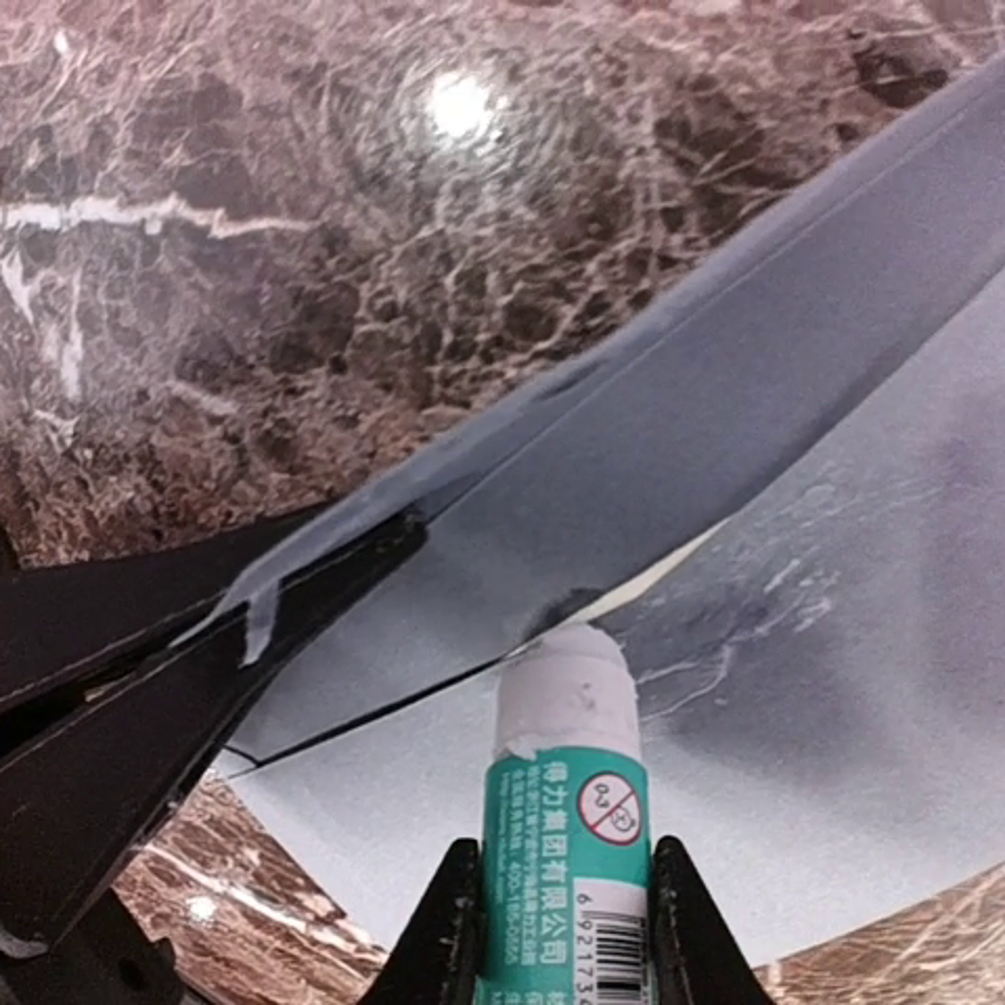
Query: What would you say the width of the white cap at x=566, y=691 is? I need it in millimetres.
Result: 20 mm
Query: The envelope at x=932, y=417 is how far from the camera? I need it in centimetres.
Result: 8.8 cm
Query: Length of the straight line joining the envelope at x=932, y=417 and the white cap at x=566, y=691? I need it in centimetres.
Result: 6.3 cm
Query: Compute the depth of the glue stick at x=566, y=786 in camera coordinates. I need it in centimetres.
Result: 8.4 cm
